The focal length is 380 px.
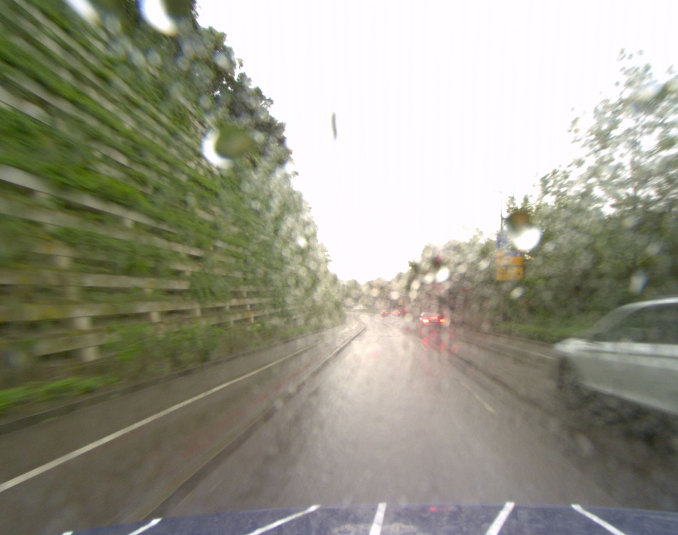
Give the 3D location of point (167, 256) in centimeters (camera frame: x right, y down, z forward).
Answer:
(-462, -23, 1121)

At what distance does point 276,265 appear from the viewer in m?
23.8

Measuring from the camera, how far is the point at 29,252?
7.15 m

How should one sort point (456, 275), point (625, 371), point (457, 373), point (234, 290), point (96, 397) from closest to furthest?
point (625, 371) → point (96, 397) → point (457, 373) → point (234, 290) → point (456, 275)

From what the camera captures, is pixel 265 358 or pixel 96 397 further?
pixel 265 358

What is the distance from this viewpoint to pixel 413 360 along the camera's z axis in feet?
38.4

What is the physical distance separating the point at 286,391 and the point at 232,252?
981cm

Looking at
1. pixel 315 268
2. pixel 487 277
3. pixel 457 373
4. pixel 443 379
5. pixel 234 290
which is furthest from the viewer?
pixel 315 268

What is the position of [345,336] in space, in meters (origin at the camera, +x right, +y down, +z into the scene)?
(0.49, 4.08, 21.77)

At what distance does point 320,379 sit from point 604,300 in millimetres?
11160

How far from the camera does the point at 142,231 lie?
10616mm

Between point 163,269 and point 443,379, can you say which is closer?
point 443,379

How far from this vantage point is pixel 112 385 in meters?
7.11

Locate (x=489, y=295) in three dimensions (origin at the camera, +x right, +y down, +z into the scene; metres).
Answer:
(10.30, 1.89, 24.49)

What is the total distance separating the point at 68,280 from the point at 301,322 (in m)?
18.5

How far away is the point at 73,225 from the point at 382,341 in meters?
13.8

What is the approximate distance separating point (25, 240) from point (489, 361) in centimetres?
1081

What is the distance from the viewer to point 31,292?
7105 millimetres

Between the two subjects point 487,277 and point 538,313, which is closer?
point 538,313

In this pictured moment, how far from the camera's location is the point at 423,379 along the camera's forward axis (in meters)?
8.32

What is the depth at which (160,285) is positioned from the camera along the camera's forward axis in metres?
10.7

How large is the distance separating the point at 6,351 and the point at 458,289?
2878cm

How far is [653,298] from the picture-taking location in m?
8.80
